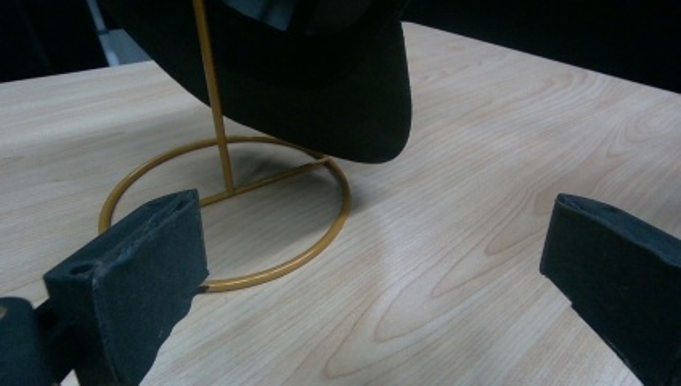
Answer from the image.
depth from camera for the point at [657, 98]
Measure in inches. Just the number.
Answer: 16
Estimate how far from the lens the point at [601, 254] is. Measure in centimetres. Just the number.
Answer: 7
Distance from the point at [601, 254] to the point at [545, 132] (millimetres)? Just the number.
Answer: 306
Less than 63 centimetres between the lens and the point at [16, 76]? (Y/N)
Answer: N
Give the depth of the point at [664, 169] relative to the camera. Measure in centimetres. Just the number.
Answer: 29
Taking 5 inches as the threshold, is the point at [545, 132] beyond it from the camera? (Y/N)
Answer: Y
